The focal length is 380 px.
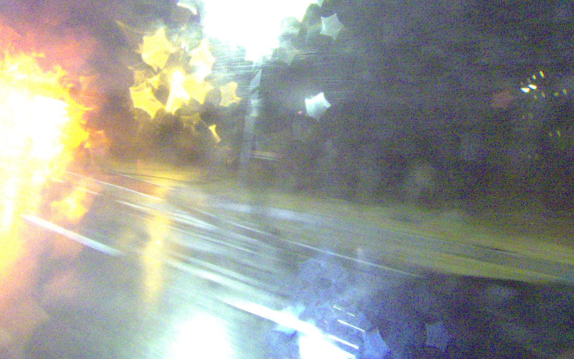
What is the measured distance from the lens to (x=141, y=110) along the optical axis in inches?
1988

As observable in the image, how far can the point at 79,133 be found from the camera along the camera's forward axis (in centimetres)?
4391

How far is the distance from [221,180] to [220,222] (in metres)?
17.1

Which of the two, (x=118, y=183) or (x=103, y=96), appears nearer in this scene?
(x=118, y=183)

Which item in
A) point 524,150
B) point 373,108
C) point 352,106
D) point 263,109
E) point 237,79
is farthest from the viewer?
point 373,108

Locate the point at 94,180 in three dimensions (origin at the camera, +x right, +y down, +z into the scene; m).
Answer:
(-8.29, 0.04, 17.08)

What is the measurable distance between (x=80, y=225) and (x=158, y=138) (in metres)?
41.2

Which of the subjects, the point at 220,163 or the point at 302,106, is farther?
the point at 220,163

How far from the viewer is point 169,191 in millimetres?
17153

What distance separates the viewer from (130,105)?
50646mm

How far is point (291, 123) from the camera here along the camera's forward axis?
2555 centimetres

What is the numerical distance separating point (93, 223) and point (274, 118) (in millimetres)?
5192

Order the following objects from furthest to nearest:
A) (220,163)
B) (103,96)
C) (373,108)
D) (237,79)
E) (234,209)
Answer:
(103,96)
(220,163)
(373,108)
(234,209)
(237,79)

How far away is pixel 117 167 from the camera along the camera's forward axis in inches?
1004

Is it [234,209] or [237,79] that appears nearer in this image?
[237,79]

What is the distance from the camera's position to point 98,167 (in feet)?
82.1

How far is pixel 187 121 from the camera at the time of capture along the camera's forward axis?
52118mm

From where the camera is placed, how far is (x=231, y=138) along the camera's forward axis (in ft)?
173

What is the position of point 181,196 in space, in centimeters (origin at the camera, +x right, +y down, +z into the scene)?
(-426, 65, 1582)

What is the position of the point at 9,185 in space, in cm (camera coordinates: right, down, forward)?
(-1162, 25, 1688)

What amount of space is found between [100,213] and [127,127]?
1604 inches

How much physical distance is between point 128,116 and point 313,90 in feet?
141

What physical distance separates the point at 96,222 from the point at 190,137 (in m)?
42.9
